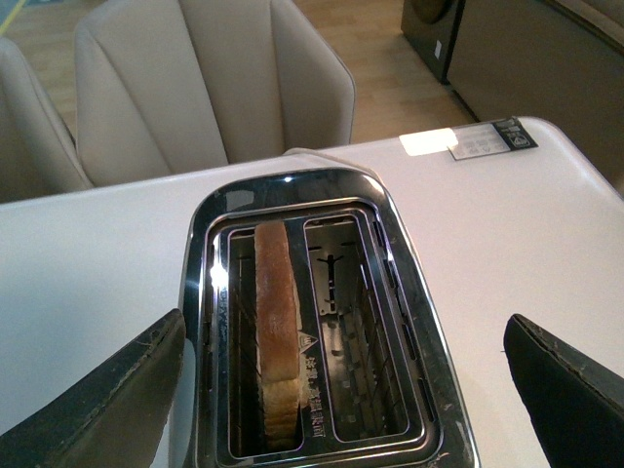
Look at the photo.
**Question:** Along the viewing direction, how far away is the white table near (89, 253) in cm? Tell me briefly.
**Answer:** Somewhere near 52.2 cm.

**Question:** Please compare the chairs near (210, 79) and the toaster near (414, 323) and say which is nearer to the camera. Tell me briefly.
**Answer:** The toaster is nearer.

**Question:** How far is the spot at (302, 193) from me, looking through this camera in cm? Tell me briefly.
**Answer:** I'd estimate 28.7 cm.

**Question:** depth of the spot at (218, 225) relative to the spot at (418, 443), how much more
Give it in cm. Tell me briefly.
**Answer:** 9.3 cm.

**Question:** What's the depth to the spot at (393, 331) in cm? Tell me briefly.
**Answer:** About 22.6 cm.

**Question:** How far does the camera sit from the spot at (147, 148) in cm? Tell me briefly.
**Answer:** The depth is 72.0 cm.

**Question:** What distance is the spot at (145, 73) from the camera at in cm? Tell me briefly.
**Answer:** It's about 67.5 cm away.

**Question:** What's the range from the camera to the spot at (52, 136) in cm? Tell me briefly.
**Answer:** About 59.6 cm from the camera.

